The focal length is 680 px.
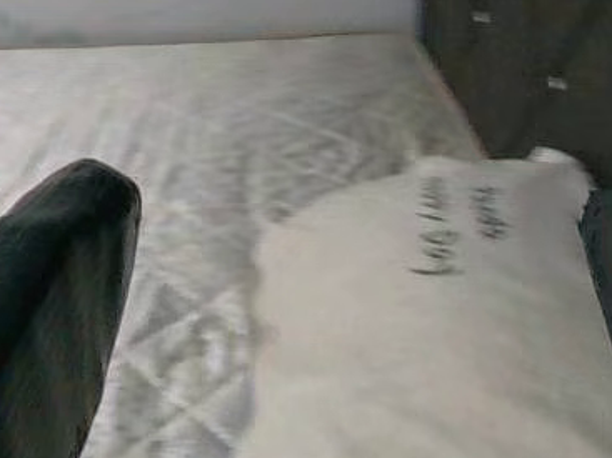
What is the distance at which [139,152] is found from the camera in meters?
0.953

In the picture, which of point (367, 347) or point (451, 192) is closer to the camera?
point (367, 347)

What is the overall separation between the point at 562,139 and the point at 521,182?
0.128m

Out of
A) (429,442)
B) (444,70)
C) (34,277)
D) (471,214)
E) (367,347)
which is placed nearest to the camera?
(34,277)

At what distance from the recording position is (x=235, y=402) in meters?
0.594

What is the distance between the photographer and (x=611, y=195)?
9.8 cm

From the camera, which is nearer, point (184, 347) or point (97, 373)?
point (97, 373)

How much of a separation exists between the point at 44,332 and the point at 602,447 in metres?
0.335

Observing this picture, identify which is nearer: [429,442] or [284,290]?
[429,442]

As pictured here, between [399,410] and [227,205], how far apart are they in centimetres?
49.7

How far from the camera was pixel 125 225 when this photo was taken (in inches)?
3.79

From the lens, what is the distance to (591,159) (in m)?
0.599

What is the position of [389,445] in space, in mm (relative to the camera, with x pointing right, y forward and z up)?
(44, 368, -113)

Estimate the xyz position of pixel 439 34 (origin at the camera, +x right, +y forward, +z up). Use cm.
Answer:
(22.5, 111.5, 32.7)

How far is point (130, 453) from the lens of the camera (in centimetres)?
55.4

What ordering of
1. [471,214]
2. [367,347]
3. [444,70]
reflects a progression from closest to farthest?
1. [367,347]
2. [471,214]
3. [444,70]

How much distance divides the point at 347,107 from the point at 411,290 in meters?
0.640

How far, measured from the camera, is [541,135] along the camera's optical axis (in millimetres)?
710

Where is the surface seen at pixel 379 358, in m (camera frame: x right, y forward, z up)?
(0.045, 0.417, -0.078)

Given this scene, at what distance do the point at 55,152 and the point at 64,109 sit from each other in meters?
0.153

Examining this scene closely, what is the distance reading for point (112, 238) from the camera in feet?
0.296

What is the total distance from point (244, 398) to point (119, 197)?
0.526m

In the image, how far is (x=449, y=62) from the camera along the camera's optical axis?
1063 millimetres
